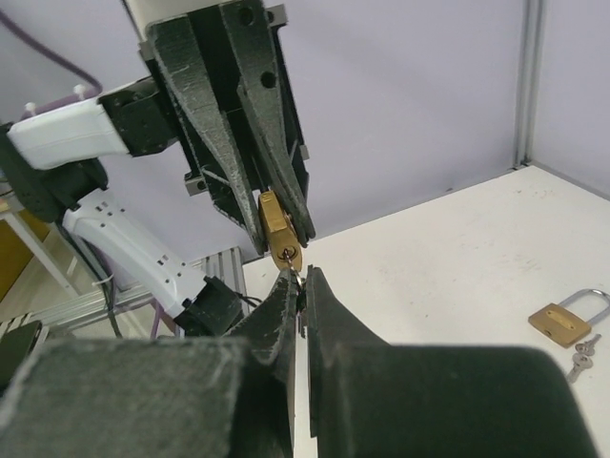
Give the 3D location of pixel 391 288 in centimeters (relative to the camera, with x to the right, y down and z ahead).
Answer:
(14.6, 9.8, 64.0)

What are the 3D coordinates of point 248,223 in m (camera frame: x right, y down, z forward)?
(-0.026, -0.003, 0.163)

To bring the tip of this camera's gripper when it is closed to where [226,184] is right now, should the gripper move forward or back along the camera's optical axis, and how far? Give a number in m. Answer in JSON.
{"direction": "forward", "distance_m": 0.057}

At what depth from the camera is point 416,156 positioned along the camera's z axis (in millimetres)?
852

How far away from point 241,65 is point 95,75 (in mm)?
585

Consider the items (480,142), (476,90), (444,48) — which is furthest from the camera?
(480,142)

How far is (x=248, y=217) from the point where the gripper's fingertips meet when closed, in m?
0.036

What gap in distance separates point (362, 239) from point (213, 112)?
61.9 cm

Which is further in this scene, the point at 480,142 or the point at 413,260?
the point at 480,142

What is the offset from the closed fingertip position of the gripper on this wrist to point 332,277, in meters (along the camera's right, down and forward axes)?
(0.050, 0.068, 0.551)

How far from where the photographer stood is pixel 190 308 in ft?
1.616

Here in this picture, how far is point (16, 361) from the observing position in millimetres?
684

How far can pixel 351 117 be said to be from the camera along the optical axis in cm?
76.9

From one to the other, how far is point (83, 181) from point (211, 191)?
0.330 meters

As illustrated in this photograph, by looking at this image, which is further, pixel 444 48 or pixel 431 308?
pixel 444 48

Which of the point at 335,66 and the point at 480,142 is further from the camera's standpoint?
the point at 480,142

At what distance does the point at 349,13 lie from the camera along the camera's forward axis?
0.666 metres

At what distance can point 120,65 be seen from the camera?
0.628 m

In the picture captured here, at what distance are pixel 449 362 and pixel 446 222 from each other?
769 mm

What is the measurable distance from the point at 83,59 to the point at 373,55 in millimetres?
514

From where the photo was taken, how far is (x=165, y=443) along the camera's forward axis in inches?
1.15

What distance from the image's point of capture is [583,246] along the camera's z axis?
0.613 m

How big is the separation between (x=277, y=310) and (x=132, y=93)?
11.03 inches

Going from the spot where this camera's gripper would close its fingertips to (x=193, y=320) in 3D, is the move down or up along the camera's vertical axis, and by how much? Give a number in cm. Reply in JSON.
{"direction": "down", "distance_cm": 10.2}

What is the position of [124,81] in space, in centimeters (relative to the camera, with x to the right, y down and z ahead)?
(-31.8, -26.2, 64.1)

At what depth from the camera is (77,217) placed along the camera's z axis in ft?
1.474

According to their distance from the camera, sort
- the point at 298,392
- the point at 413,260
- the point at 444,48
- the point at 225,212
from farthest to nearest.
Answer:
the point at 444,48, the point at 413,260, the point at 225,212, the point at 298,392
